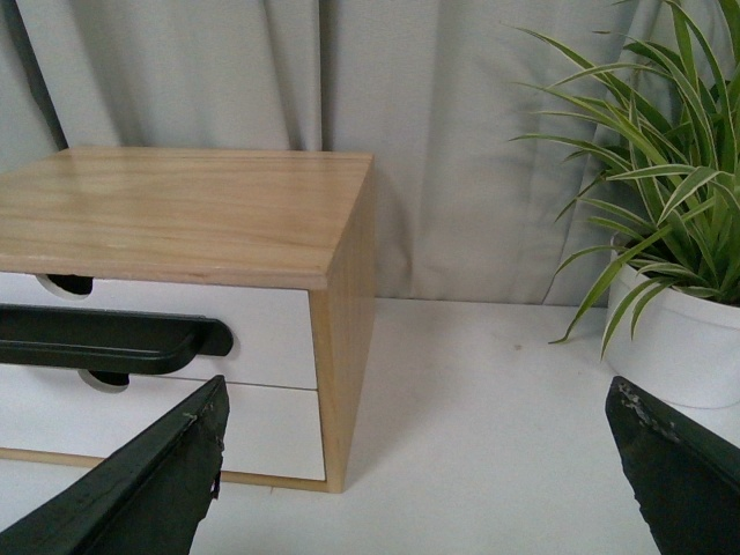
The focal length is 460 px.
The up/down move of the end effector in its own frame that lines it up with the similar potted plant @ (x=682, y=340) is 186 millimeters down.
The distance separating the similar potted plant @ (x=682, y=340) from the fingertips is 425 millimeters.
